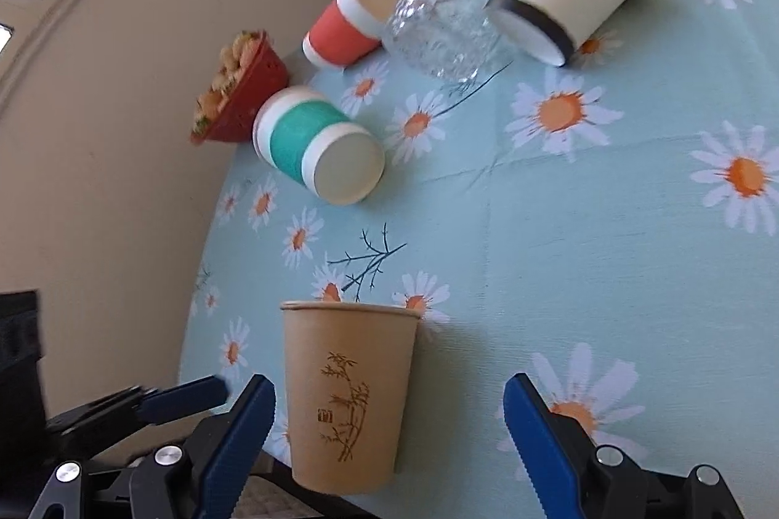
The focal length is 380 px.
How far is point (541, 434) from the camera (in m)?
0.087
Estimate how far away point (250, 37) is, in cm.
41.4
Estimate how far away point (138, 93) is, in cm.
59.9
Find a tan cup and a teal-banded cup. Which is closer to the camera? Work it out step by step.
Tan cup: at (347, 355), depth ≈ 15.7 cm
Teal-banded cup: at (302, 133), depth ≈ 23.3 cm
Compare the depths: 15.7 < 23.3
Closer to the camera: tan cup
